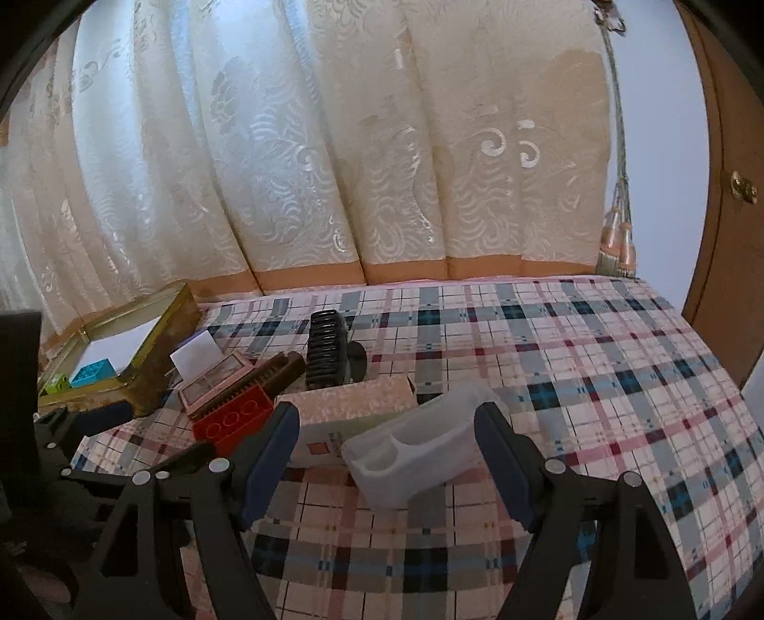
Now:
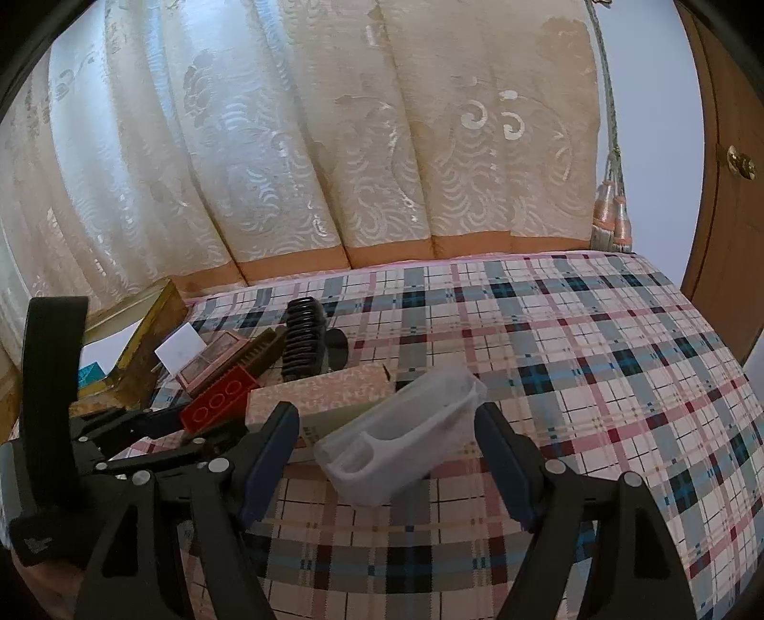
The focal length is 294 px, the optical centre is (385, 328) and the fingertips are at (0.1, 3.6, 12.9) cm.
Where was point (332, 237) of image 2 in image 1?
[350, 252]
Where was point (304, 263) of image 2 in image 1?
[322, 276]
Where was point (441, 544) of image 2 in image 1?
[456, 546]
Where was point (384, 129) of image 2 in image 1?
[407, 151]
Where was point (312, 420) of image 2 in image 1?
[338, 426]
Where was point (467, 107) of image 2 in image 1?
[487, 134]
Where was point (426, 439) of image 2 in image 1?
[448, 446]
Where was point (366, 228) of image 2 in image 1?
[384, 246]
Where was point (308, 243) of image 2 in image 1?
[326, 257]
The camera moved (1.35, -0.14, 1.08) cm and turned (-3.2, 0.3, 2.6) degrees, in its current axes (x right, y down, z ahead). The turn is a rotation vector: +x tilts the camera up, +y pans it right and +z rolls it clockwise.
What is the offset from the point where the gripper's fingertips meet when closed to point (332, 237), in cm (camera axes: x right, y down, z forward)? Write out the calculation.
Match in image 1: (350, 252)
Lens distortion: too large to triangulate
Depth by eye ≈ 31.5 cm
Right of the camera ≈ -6.0 cm
Down from the camera ≈ -10.2 cm
From the fingertips = (right, down, depth) - fingertips = (-6.0, -10.2, 31.5) - (0.1, 3.6, 12.9) = (-6.1, -13.8, 18.6) cm
Is that point where the fingertips would close? no
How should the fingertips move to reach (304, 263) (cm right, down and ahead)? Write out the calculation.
Match in image 1: (322, 276)
Lens distortion: too large to triangulate
Depth by eye ≈ 33.7 cm
Right of the camera ≈ -9.7 cm
Down from the camera ≈ -7.8 cm
From the fingertips = (right, down, depth) - fingertips = (-9.7, -7.8, 33.7) - (0.1, 3.6, 12.9) = (-9.8, -11.4, 20.8) cm
Is that point where the fingertips would close? no
